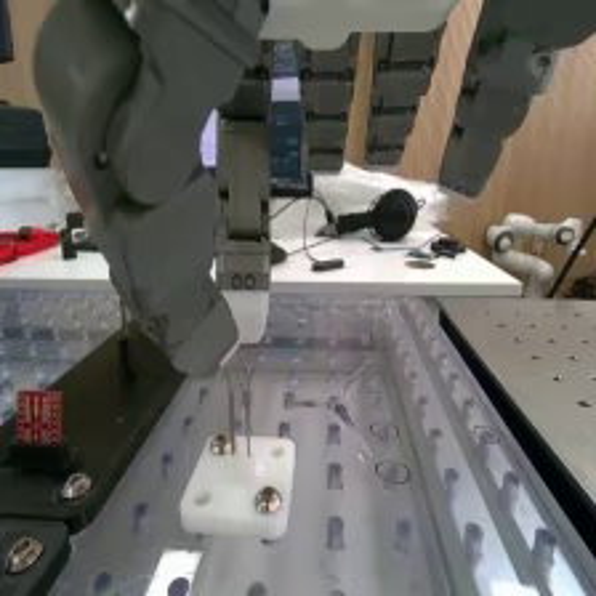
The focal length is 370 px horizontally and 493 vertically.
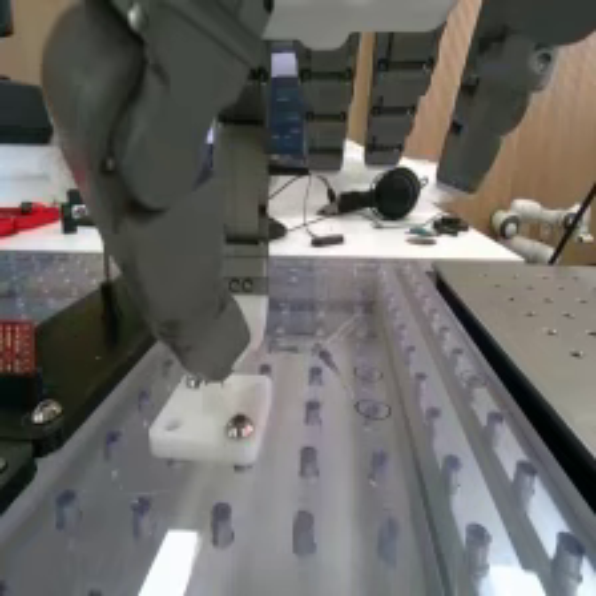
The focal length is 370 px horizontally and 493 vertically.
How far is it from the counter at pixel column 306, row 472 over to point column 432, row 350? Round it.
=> 0.10 m or so.
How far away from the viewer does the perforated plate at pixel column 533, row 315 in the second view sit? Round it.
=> 0.24 m or so.
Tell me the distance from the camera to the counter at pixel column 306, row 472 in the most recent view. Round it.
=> Somewhere near 0.12 m.
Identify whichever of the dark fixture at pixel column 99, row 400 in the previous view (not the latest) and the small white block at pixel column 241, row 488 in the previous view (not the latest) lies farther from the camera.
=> It's the dark fixture.
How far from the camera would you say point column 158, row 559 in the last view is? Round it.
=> Looks like 0.10 m.
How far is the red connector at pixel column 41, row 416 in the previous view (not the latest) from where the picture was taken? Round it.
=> Depth: 0.15 m.
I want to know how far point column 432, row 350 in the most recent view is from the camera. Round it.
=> It's 0.20 m away.
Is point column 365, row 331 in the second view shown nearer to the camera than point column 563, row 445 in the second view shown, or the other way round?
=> I'd say point column 563, row 445 in the second view shown.
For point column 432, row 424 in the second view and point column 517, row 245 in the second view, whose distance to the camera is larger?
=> Point column 517, row 245 in the second view is further away.
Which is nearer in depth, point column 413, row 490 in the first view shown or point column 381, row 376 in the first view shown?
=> The nearer one is point column 413, row 490 in the first view shown.
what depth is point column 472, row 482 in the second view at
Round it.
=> The camera is 0.12 m from point column 472, row 482 in the second view.
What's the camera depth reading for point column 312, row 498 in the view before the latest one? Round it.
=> 0.15 m from the camera.
